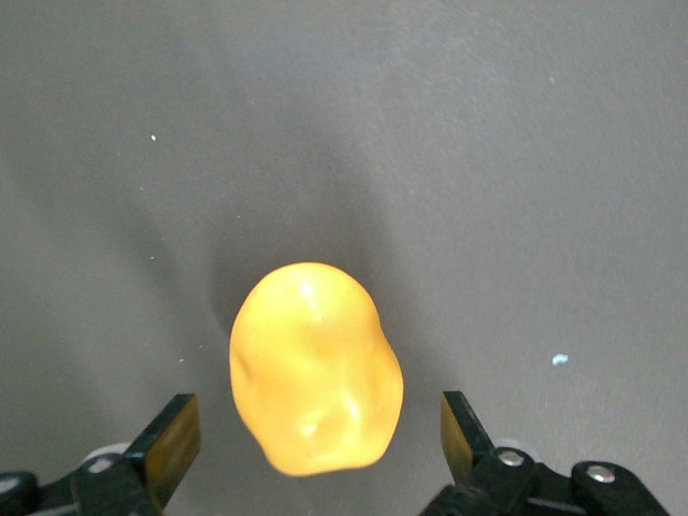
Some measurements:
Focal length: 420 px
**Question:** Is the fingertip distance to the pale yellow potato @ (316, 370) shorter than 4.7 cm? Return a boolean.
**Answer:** True

